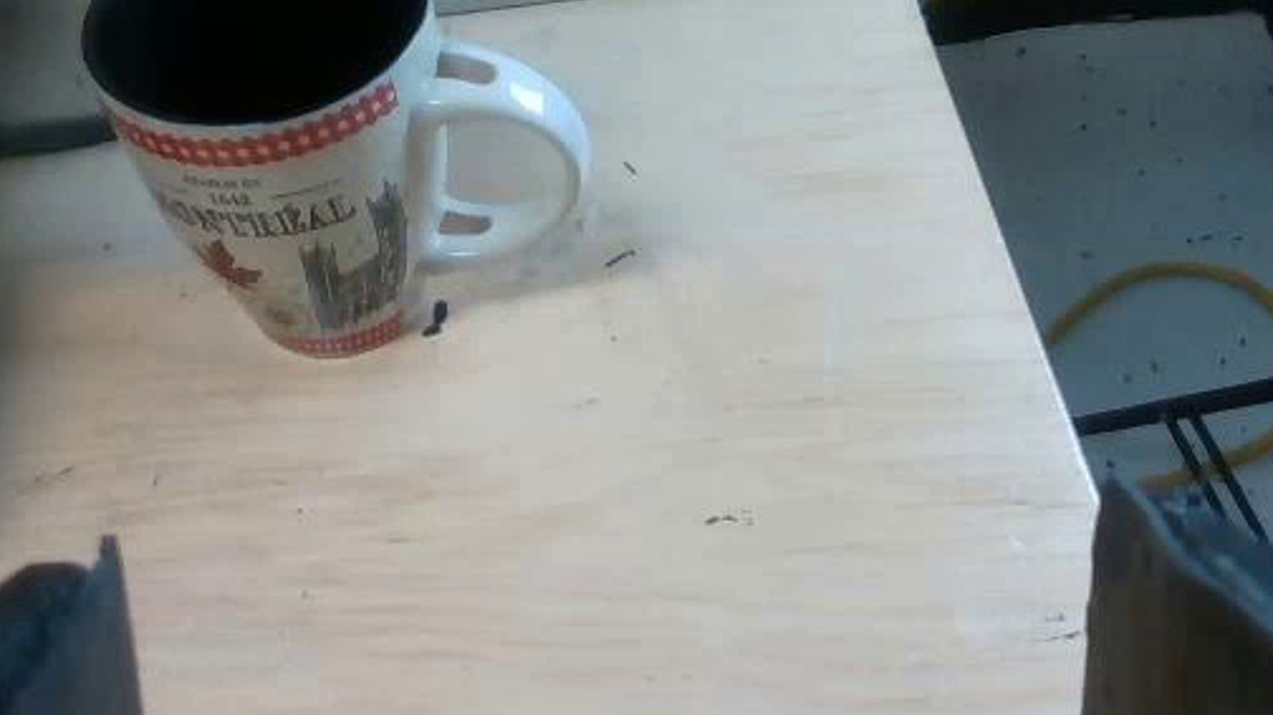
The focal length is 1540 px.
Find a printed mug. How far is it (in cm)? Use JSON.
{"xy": [271, 61], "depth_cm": 41.6}
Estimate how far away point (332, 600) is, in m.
0.380
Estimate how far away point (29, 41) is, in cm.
46.0
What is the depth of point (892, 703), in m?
0.352
